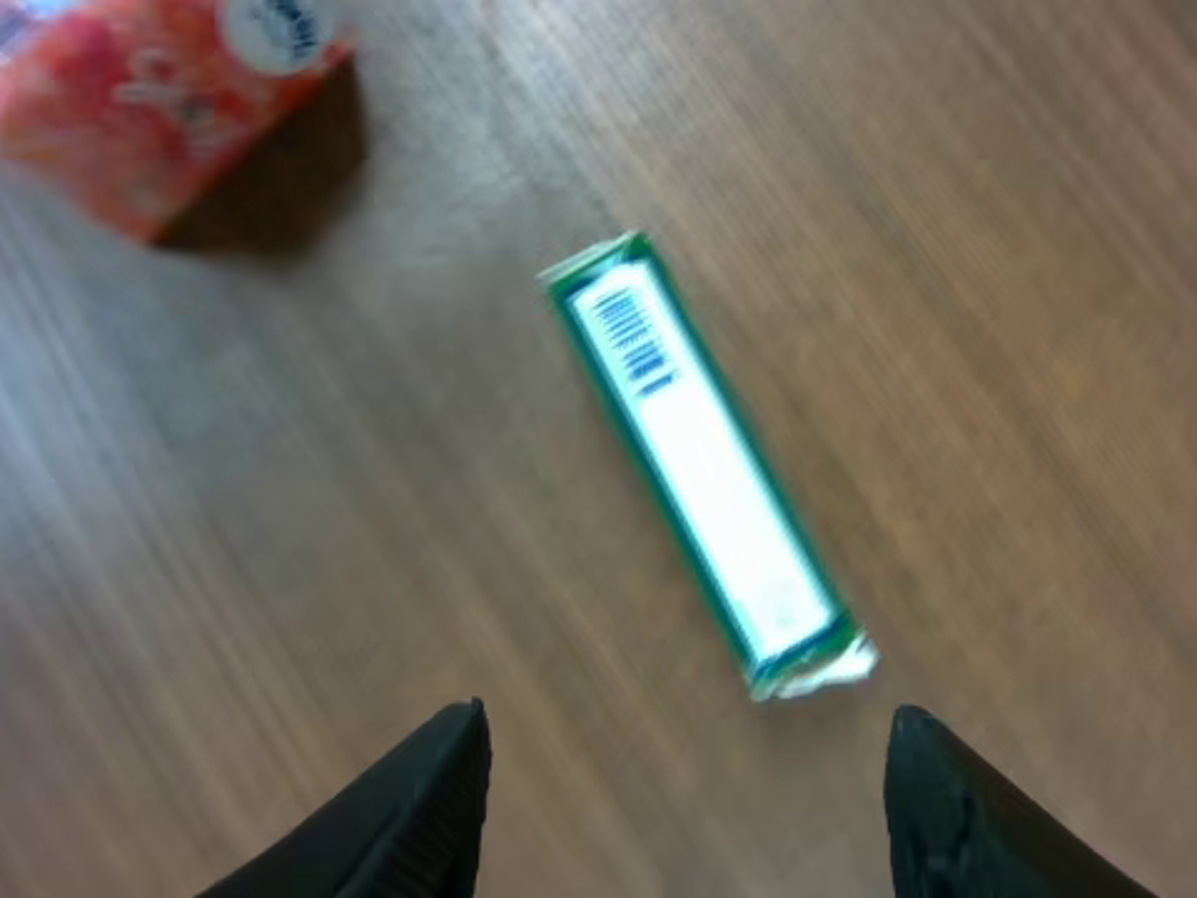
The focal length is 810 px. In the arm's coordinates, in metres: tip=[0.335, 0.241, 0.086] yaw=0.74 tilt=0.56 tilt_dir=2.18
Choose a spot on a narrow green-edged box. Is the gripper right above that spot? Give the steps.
Narrow green-edged box: pixel (796, 637)
Going straight down, the gripper lands at: (653, 645)
Offset right in the picture ≈ 0.027 m
Offset up in the picture ≈ 0.005 m
Picture right, in the arm's axes = (cos(yaw), sin(yaw)) = (cos(0.74), sin(0.74)) = (0.738, 0.674)
Picture up, in the arm's axes = (-sin(yaw), cos(yaw)) = (-0.674, 0.738)
Move = offset right · picture right + offset up · picture up = 0.027 · (0.738, 0.674) + 0.005 · (-0.674, 0.738) = (0.017, 0.022) m
Target = tip + move = (0.335, 0.241) + (0.017, 0.022) = (0.352, 0.263) m
Length of the move = √(0.017² + 0.022²) = 0.028 m
Lined up (within 0.02 m)? 0.028 ≥ 0.02, so no
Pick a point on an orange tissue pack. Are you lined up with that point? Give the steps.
Orange tissue pack: pixel (120, 96)
Going straight down, the gripper lands at: (653, 645)
Offset right in the picture ≈ -0.108 m
Offset up in the picture ≈ 0.111 m
Picture right, in the arm's axes = (cos(yaw), sin(yaw)) = (cos(0.74), sin(0.74)) = (0.738, 0.674)
Picture up, in the arm's axes = (-sin(yaw), cos(yaw)) = (-0.674, 0.738)
Move = offset right · picture right + offset up · picture up = -0.108 · (0.738, 0.674) + 0.111 · (-0.674, 0.738) = (-0.155, 0.009) m
Target = tip + move = (0.335, 0.241) + (-0.155, 0.009) = (0.180, 0.250) m
Length of the move = √((-0.155)² + 0.009²) = 0.155 m
Lined up (within 0.02 m)? 0.155 ≥ 0.02, so no
